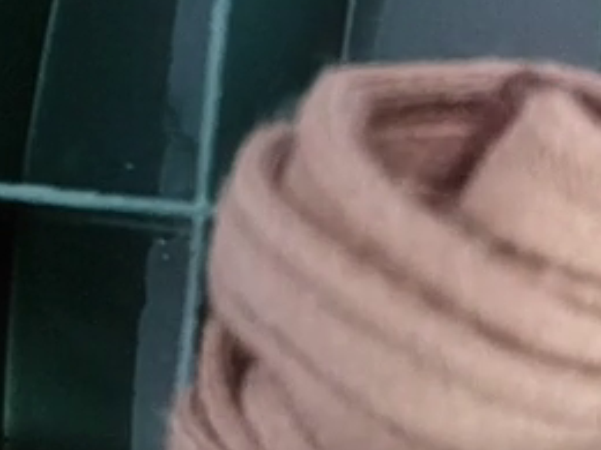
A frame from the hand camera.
Is the spot at pixel column 21, row 151 less than 10 centimeters out from the lens? True or false? False.
Of the spot at pixel column 24, row 243 and the spot at pixel column 239, row 264, which has the smaller depth? The spot at pixel column 239, row 264.
how far away is the spot at pixel column 204, row 437 from the camera in this shot 6.3 centimeters.
Kindly provide the distance between the spot at pixel column 82, row 425 and the spot at pixel column 116, row 289. 2.8 centimeters.
How far do you reckon the spot at pixel column 239, row 264 is from the spot at pixel column 24, row 243? 10.3 centimeters.
What is the true 3D distance from the spot at pixel column 21, row 151 to the spot at pixel column 204, row 437? 10.3 centimeters.
